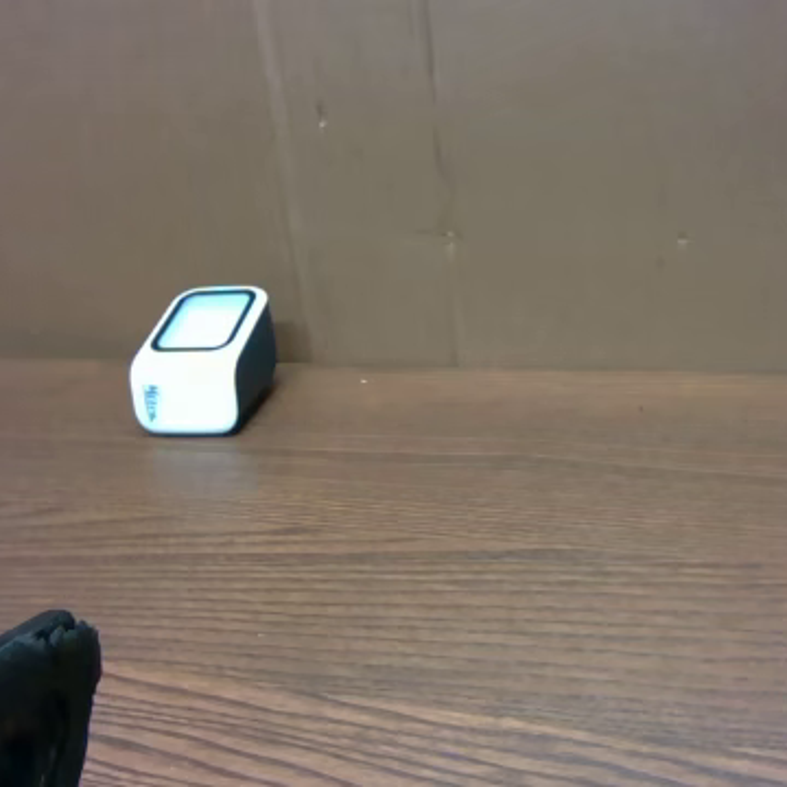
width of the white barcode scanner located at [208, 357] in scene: 11.1 cm
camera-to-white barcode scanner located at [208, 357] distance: 55.2 cm
